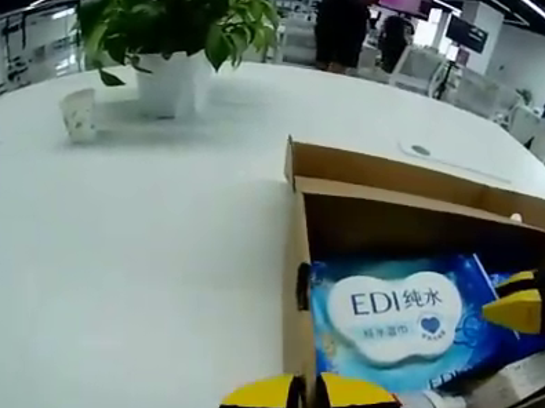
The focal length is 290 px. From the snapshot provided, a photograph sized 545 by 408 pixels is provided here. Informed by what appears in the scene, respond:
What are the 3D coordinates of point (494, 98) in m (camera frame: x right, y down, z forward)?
(2.245, -1.228, 2.270)

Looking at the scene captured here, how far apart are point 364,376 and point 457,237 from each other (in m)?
0.141

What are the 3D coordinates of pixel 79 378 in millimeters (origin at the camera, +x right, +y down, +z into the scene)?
(-153, 121, 155)

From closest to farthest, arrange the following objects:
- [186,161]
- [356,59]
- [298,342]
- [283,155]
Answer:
[298,342]
[186,161]
[283,155]
[356,59]

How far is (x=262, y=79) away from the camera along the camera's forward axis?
780 millimetres

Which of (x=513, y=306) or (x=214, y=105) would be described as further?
(x=214, y=105)

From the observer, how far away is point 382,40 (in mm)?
2669

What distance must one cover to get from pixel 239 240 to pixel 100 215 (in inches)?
6.67

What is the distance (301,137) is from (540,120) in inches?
168.11

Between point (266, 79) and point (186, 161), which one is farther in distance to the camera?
point (266, 79)

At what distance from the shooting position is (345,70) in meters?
2.606

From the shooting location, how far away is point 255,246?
0.277 m

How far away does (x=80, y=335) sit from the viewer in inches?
7.22

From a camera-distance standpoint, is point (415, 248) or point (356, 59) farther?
point (356, 59)

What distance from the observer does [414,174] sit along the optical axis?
1.132 feet

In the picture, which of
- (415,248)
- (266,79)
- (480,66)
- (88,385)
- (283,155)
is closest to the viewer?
(88,385)

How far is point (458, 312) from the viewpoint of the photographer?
18.0 centimetres

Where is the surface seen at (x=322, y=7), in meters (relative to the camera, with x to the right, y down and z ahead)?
(0.386, -1.877, 2.273)

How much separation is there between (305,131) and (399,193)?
0.711 ft

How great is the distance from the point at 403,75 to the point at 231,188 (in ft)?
8.396

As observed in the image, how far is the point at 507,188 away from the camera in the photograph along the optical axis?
46.9 centimetres

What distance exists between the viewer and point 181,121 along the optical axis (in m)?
0.496

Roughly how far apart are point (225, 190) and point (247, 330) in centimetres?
17.8
